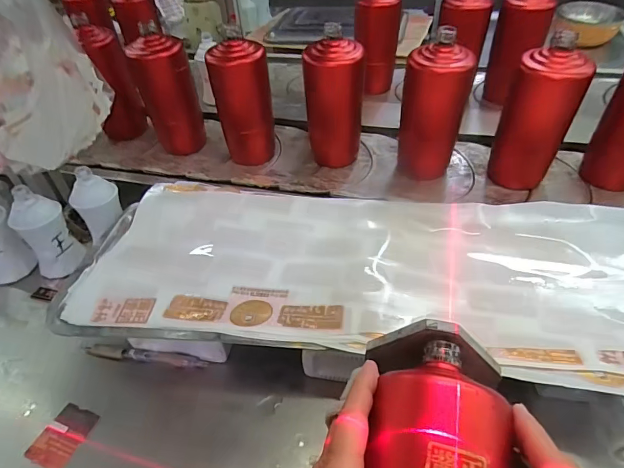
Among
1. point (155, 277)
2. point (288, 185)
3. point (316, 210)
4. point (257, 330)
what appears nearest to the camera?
point (257, 330)

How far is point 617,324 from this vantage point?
1.187ft

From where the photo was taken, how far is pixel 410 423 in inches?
9.10

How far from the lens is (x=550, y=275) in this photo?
0.408 m

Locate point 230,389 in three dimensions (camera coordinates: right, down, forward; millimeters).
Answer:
(-79, 151, 385)

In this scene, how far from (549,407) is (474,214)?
0.702 feet

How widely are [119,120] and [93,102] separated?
24.6cm

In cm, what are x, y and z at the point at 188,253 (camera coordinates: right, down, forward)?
(-14.2, 2.2, 45.3)

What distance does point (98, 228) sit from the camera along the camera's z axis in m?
0.508

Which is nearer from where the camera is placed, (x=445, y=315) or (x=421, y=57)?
(x=445, y=315)

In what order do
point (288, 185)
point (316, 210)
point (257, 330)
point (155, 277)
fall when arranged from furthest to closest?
point (288, 185), point (316, 210), point (155, 277), point (257, 330)

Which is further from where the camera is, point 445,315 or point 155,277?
point 155,277

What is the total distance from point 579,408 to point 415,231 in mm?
222

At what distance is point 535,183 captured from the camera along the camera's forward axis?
0.545 m

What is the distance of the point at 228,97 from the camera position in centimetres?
55.8

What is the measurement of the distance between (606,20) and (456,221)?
85.1 cm

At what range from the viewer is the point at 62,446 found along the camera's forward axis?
13.86 inches

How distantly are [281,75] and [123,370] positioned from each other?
69.6 cm

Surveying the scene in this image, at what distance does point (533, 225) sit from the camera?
1.490ft

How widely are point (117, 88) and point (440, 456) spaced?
70.4 centimetres

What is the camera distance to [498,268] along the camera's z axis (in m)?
0.415

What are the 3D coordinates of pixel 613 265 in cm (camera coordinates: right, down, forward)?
(31.1, 3.2, 40.7)

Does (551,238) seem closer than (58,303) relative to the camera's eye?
No
